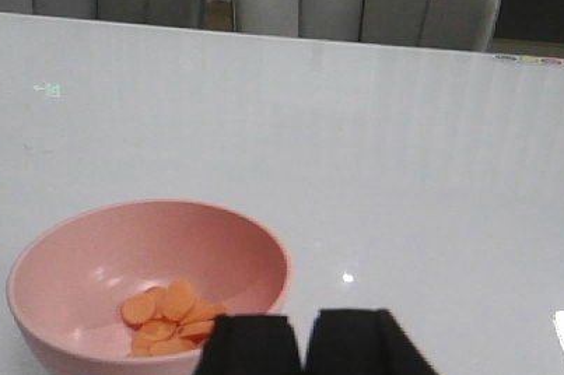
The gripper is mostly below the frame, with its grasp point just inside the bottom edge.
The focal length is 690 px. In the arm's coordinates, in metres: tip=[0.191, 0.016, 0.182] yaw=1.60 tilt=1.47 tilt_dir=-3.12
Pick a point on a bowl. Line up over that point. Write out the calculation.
Bowl: at (72, 280)
Spot straight below the gripper: (304, 366)
Error right in the picture ≈ -0.117 m
Error up in the picture ≈ 0.215 m
Picture right, in the arm's axes = (cos(yaw), sin(yaw)) = (cos(1.60), sin(1.60)) = (-0.029, 1.000)
Picture up, in the arm's axes = (-sin(yaw), cos(yaw)) = (-1.000, -0.029)
Move = error right · picture right + error up · picture up = -0.117 · (-0.029, 1.000) + 0.215 · (-1.000, -0.029) = (-0.212, -0.123) m
Target = tip + move = (0.191, 0.016) + (-0.212, -0.123) = (-0.021, -0.107) m
Distance to move = √((-0.212)² + (-0.123)²) = 0.245 m
Lined up to begin with (within 0.02 m)? 0.245 ≥ 0.02, so no
